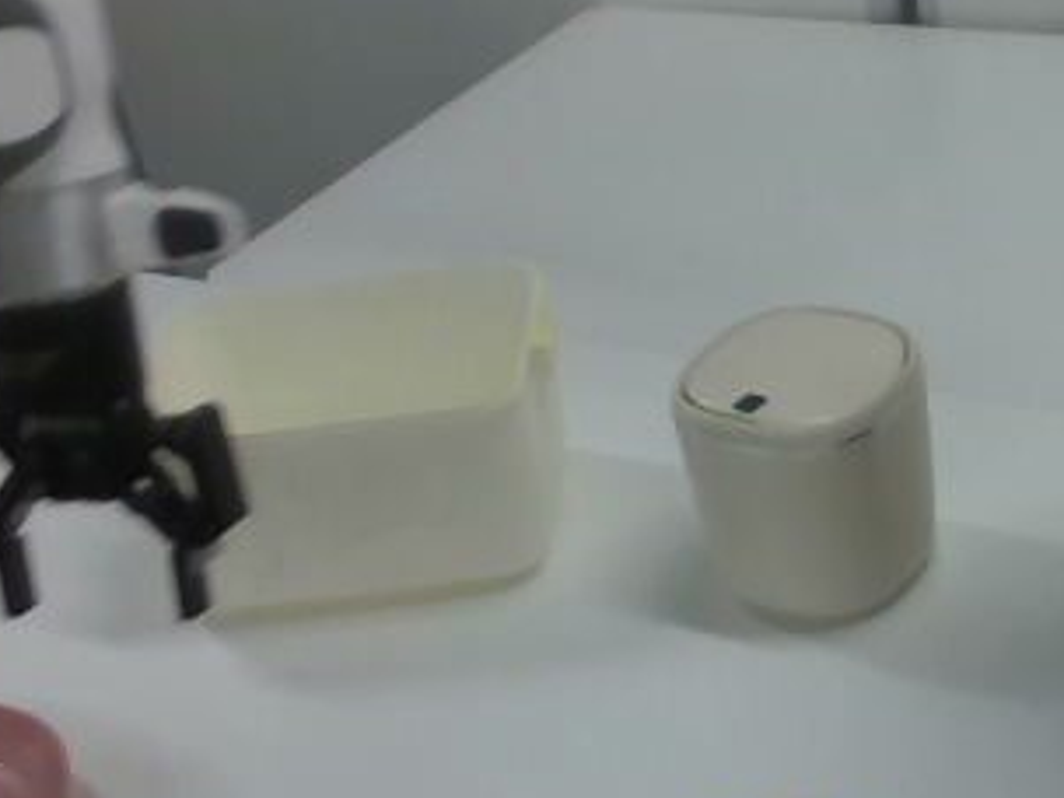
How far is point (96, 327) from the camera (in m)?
0.974
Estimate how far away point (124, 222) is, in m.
0.968
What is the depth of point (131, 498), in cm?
100.3
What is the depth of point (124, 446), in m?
1.001
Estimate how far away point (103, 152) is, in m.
0.961
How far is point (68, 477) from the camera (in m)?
1.012
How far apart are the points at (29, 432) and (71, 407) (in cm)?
4.5
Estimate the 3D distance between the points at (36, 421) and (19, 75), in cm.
19.3
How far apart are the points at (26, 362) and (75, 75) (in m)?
0.132
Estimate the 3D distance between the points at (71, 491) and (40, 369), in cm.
7.3
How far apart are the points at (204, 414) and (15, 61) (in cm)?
19.5
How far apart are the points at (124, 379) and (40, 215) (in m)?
0.089
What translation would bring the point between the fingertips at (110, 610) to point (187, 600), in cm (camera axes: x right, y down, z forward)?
4.5, -0.6, -2.3
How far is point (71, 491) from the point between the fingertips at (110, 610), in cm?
6.7
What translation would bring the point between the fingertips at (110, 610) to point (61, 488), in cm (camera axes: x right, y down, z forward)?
-1.2, -6.0, -3.2
